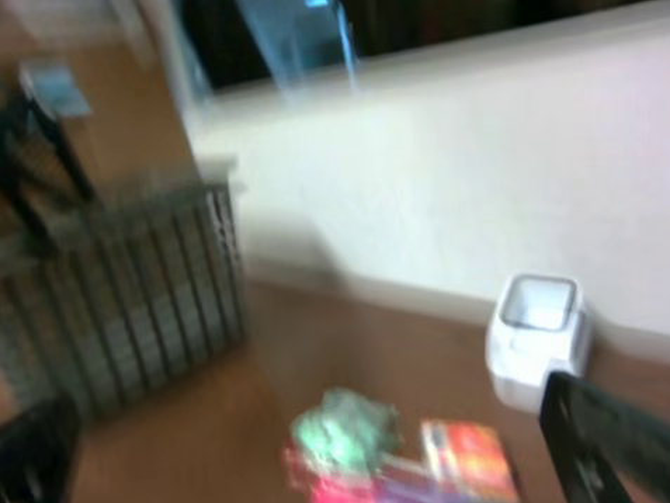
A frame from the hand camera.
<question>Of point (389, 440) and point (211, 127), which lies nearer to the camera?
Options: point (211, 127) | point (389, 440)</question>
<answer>point (389, 440)</answer>
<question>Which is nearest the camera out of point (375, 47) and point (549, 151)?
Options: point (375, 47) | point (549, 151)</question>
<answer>point (549, 151)</answer>
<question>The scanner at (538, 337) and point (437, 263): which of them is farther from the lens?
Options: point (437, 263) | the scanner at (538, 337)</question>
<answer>point (437, 263)</answer>
